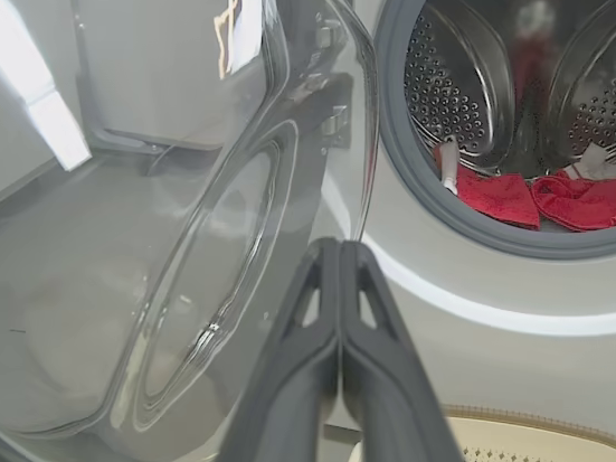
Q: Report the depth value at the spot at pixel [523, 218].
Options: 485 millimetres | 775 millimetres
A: 485 millimetres
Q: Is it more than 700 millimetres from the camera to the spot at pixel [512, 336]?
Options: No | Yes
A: No
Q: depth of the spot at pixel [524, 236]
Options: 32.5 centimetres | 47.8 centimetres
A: 47.8 centimetres
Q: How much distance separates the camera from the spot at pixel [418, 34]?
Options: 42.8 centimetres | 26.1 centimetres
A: 42.8 centimetres
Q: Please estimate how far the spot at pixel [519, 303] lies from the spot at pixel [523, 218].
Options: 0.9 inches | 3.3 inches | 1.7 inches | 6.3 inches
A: 3.3 inches
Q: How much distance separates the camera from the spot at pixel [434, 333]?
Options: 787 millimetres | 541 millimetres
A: 541 millimetres
